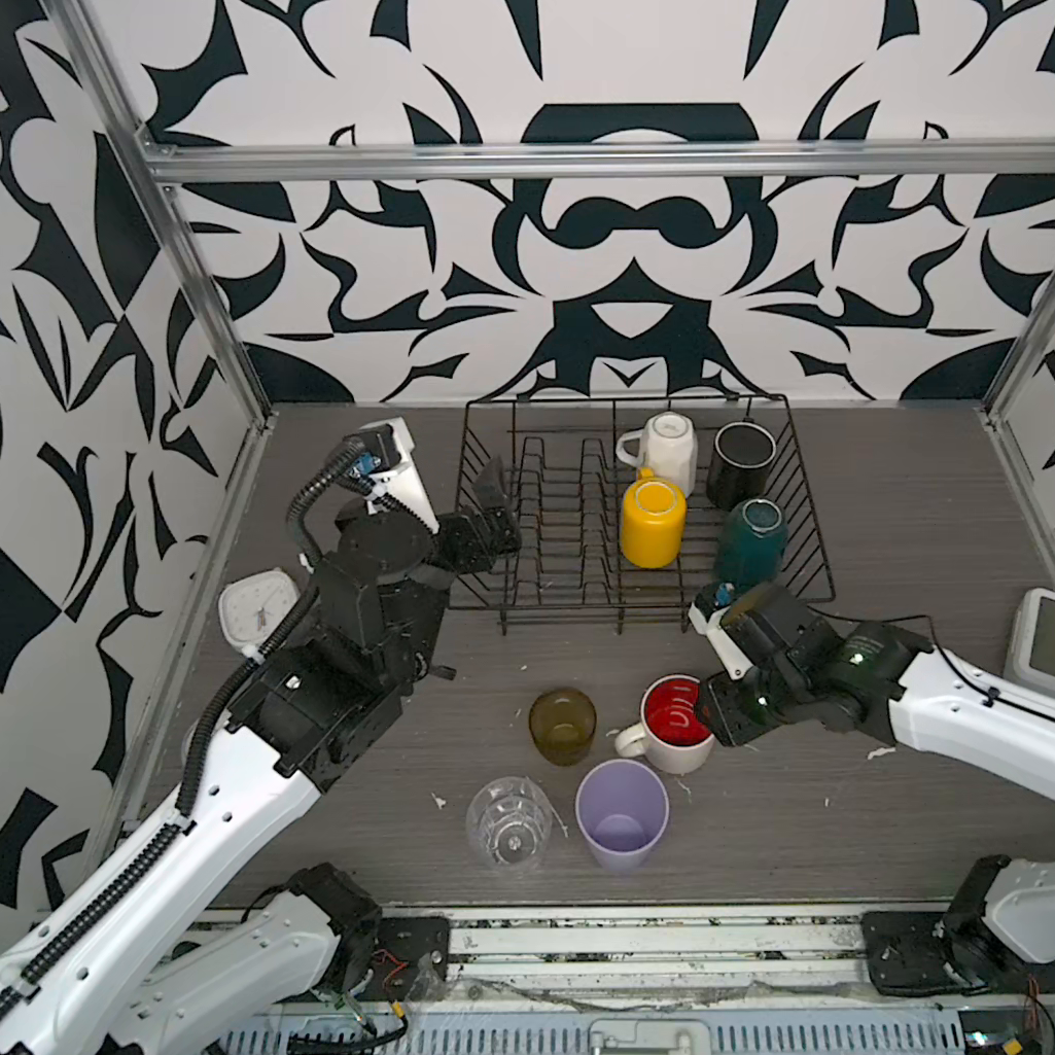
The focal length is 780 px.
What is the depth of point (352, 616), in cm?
47.6
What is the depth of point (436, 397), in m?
1.269
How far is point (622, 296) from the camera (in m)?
1.124
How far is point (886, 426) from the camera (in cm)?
123.9
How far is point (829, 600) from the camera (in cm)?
88.4
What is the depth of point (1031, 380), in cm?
119.5
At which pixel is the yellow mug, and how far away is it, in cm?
(654, 507), 95.8 cm
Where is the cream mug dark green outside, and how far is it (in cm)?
(755, 528), 92.1 cm
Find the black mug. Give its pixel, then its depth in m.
(744, 453), 1.018 m
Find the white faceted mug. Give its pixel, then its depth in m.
(668, 441), 1.012 m
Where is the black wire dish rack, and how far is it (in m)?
(645, 501), 0.960 m
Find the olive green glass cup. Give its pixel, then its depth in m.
(562, 724), 0.895 m
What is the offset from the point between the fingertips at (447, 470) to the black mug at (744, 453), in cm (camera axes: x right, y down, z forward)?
32.6, -2.9, 32.4
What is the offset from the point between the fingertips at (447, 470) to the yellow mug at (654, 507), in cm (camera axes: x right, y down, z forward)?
20.3, 4.0, 26.4
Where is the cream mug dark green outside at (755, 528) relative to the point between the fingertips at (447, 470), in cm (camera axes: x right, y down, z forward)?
32.1, 6.4, 22.7
